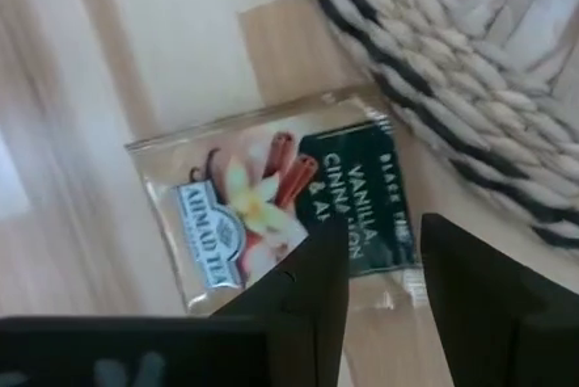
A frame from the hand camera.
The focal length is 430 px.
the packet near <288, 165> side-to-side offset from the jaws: left by 2.7 centimetres
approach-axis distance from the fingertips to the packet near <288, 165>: 1.9 centimetres
